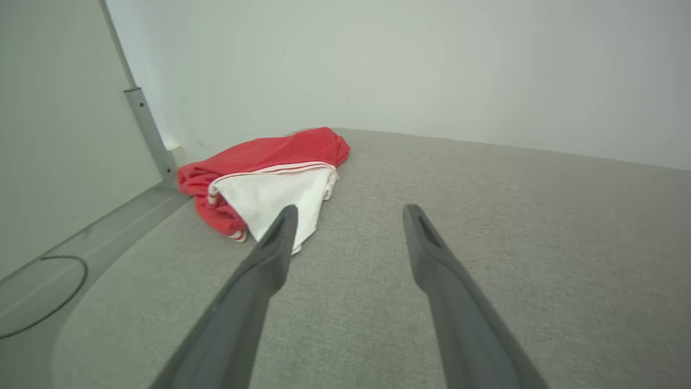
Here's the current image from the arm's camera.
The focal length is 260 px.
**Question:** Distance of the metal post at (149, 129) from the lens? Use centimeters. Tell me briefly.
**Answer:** The camera depth at the metal post at (149, 129) is 78.1cm.

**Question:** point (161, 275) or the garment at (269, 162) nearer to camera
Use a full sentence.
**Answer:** Between the garment at (269, 162) and point (161, 275), the nearer to the camera turns out to be point (161, 275).

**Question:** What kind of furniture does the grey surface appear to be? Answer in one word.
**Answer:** Table

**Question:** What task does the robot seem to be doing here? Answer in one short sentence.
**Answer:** It seems to be handling or folding a piece of red and white cloth.

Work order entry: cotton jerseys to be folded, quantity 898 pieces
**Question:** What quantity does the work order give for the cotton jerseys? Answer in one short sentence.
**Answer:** The work order gives a quantity of 898 pieces.

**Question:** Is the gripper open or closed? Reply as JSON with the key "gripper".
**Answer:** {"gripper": "open"}

